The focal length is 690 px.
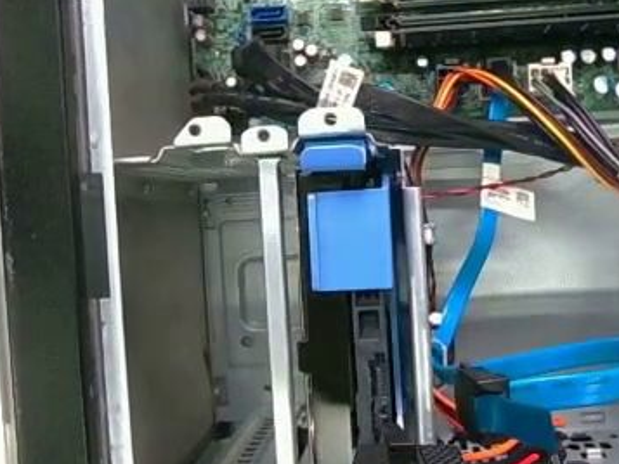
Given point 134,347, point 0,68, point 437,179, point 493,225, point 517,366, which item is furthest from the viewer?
point 437,179

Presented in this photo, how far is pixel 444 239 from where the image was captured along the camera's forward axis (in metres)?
0.332

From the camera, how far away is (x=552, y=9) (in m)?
0.296

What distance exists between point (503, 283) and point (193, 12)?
0.194m

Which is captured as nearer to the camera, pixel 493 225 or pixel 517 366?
pixel 517 366

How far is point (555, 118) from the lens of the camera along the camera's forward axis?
0.254 m

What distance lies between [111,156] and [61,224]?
0.021 meters

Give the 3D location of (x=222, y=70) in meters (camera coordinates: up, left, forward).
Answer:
(0.076, 0.040, 0.323)

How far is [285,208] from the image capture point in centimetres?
18.9

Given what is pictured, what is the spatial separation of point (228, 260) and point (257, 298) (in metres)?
0.024

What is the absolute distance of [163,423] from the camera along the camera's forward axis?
0.256m

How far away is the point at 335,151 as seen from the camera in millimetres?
175

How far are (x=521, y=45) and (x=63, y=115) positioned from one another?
20.9cm

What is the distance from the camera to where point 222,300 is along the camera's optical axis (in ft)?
1.128

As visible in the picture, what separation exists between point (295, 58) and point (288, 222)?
14.2 centimetres

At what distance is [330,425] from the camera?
0.616ft

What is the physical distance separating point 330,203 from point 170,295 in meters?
0.126

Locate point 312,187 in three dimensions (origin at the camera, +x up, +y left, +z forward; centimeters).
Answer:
(1.2, -0.1, 18.2)

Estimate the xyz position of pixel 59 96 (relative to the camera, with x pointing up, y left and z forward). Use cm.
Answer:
(3.3, 6.1, 17.1)

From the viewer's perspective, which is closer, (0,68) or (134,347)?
(0,68)

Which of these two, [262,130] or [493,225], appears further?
[493,225]

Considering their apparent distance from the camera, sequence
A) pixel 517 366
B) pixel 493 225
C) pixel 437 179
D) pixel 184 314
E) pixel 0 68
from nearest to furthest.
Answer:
pixel 0 68 < pixel 517 366 < pixel 493 225 < pixel 184 314 < pixel 437 179

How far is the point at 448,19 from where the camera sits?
0.982ft
